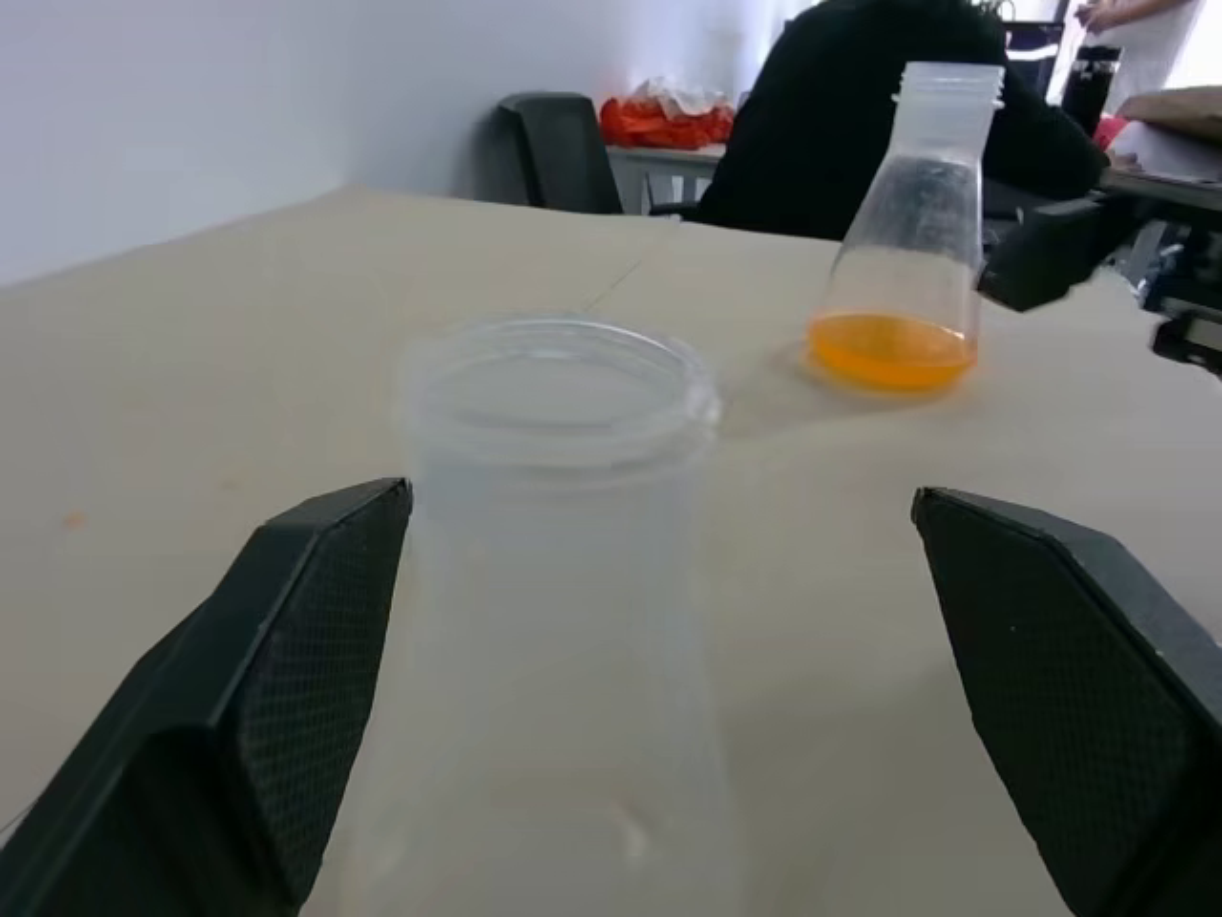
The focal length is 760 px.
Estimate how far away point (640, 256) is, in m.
0.695
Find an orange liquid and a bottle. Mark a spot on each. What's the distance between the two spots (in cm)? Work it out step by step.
Orange liquid: pixel (875, 352), depth ≈ 40.6 cm
Bottle: pixel (898, 319), depth ≈ 39.4 cm
Difference in the image plane ≈ 1.8 cm
Depth difference = 40.6 − 39.4 = 1.2 cm
Straight-line distance = √(difference in the image plane² + depth difference²) = √(1.8² + 1.2²) = 2.2 cm
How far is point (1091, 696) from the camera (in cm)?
6.6
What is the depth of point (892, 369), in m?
0.409
